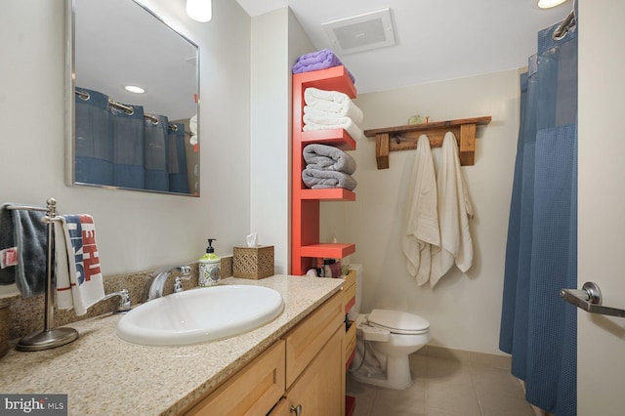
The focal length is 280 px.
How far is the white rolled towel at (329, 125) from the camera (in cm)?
147.6
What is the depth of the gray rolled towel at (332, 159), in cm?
144.3
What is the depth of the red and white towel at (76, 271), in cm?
65.2
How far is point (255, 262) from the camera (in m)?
1.292
